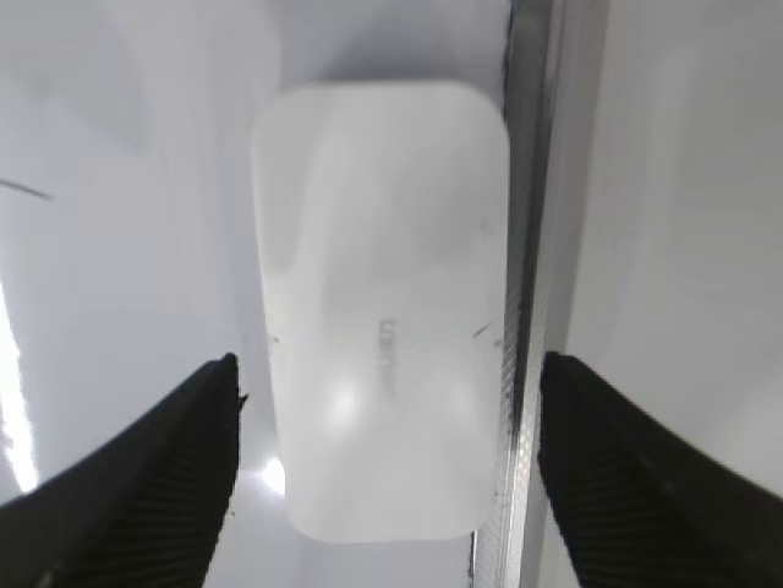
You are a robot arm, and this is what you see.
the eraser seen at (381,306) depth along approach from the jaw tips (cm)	3
